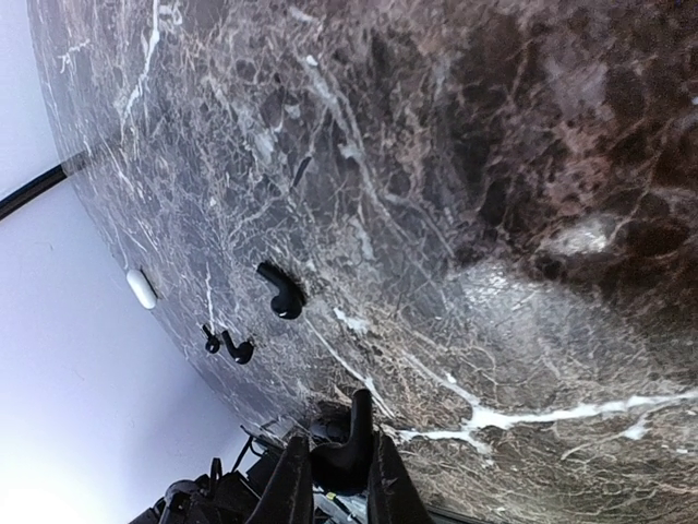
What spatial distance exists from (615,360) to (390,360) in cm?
9.3

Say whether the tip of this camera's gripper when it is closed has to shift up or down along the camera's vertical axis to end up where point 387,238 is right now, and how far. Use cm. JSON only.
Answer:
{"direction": "up", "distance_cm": 5.9}

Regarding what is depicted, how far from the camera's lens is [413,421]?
0.562ft

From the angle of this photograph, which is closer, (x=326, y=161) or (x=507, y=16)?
(x=507, y=16)

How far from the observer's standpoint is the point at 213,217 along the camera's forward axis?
196 mm

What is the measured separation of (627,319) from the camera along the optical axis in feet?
0.23

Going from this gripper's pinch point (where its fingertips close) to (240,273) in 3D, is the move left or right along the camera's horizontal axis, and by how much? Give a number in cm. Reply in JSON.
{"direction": "left", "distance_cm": 5.7}

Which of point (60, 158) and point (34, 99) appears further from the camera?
point (60, 158)

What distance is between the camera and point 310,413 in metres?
0.28

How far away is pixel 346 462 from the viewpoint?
0.263 ft

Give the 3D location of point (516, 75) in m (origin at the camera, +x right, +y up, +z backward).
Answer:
(0.035, 0.036, -0.061)

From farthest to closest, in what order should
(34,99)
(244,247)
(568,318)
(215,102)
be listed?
(34,99) → (244,247) → (215,102) → (568,318)

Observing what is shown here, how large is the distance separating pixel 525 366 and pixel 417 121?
0.08 metres

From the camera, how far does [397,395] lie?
0.549ft

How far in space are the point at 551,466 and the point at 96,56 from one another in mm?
350

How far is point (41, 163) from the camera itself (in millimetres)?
622

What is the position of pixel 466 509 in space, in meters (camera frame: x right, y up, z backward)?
(0.084, -0.161, -0.199)

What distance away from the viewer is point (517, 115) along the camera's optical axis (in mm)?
66

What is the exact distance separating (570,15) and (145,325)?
831mm

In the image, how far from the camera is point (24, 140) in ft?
1.72

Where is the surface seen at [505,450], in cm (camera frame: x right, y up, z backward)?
(7.0, -7.8, -13.3)

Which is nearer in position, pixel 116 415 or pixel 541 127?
pixel 541 127

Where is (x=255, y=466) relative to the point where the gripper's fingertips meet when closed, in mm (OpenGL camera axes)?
(-137, -284, -451)

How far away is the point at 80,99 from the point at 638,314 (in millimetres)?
421

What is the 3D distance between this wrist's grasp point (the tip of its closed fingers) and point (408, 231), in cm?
6.5

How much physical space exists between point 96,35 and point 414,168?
0.776 ft

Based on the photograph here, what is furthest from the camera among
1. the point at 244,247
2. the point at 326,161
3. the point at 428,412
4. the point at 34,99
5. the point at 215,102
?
the point at 34,99
